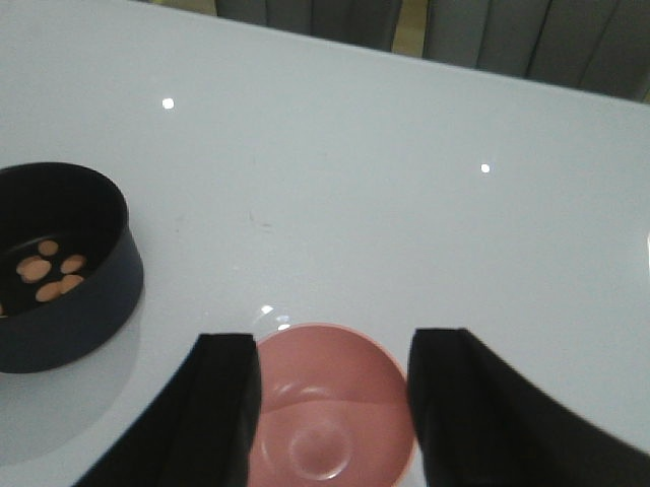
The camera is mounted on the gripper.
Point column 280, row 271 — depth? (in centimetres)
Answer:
48.8 centimetres.
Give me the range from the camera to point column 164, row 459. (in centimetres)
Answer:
7.3 centimetres.
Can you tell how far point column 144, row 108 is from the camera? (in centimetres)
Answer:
67.2 centimetres.
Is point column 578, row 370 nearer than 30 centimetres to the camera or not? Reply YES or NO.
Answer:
NO.
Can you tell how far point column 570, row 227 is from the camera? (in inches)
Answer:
21.2 inches.
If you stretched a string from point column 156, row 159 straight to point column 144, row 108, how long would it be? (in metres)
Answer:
0.114 metres.
